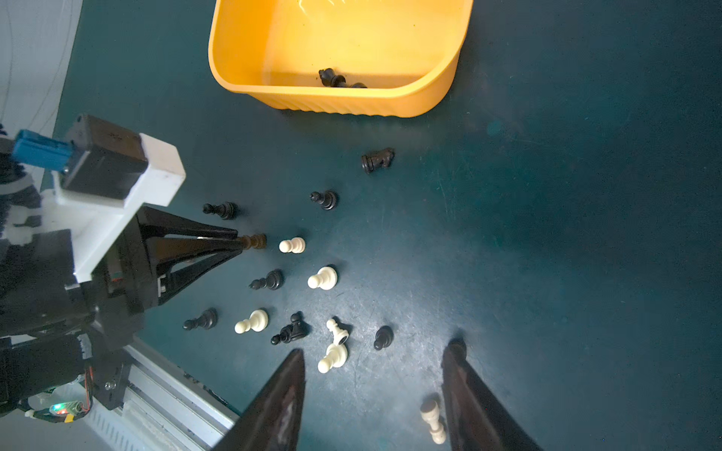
(1) Checking: how far is the box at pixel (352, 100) from my camera right now? [cm]
Solution: 21.3 centimetres.
(2) Which way must you shift to be aligned with the box: left or right?
Solution: Left.
(3) Find the gripper-frame vertical offset from the pointing axis to the box. [cm]
Solution: Up 7.8 centimetres.
